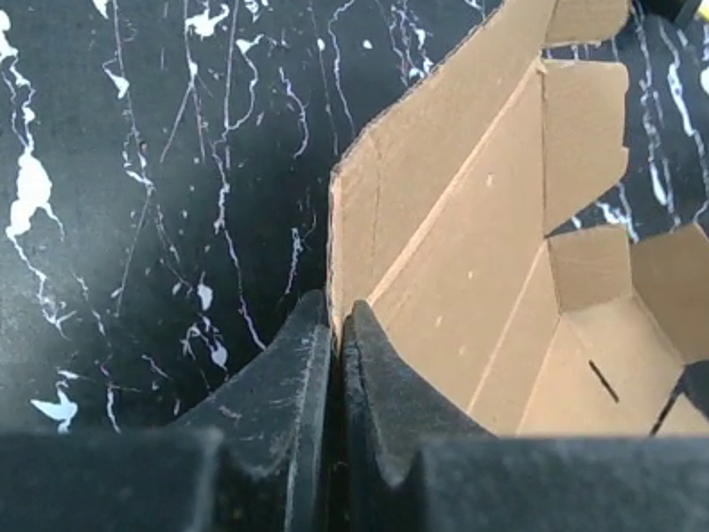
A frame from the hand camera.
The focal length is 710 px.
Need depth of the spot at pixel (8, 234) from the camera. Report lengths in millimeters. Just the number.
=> 221
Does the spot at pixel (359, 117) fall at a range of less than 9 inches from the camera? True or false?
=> False
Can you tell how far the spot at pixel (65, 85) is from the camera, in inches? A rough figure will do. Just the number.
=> 9
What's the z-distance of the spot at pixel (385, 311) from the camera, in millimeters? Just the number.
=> 176
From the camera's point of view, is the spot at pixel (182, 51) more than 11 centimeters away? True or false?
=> True
